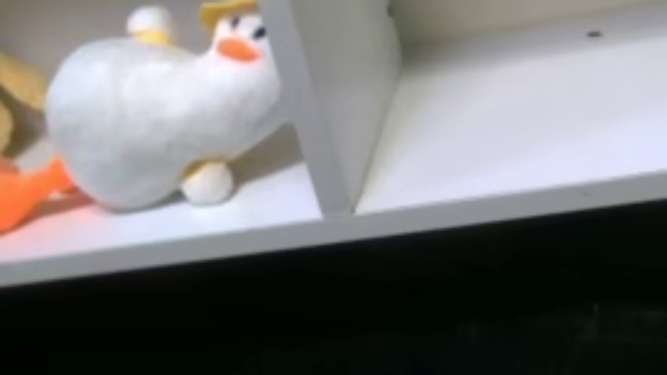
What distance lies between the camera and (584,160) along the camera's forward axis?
12.12 inches

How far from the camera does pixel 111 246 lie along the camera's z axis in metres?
0.35

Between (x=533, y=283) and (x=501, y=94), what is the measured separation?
0.10 m

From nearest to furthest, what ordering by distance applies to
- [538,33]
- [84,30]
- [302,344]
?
[302,344] → [538,33] → [84,30]

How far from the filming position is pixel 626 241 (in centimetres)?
39.3

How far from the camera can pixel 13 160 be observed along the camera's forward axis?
0.48 meters

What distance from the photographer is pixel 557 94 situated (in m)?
0.37

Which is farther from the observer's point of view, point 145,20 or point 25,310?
point 25,310

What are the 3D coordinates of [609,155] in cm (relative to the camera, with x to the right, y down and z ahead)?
(10.9, -1.3, 30.7)

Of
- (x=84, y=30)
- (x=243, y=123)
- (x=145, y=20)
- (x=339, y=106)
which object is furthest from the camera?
(x=84, y=30)

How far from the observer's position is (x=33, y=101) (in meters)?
0.49

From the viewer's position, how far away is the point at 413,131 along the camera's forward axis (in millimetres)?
377

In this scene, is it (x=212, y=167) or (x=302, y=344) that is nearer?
(x=212, y=167)

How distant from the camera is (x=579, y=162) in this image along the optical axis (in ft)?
1.01

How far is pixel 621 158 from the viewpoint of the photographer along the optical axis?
30.2cm

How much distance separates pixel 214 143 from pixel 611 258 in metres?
0.20

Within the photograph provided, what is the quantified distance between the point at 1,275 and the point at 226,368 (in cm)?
11.0

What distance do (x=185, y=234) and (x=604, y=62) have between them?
218 mm

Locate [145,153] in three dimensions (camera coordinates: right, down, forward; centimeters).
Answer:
(-7.8, -1.5, 35.4)

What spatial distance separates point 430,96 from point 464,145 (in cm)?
6.6

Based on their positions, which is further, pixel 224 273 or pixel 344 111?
pixel 224 273

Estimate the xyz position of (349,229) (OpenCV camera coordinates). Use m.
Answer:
(0.007, 0.017, 0.326)
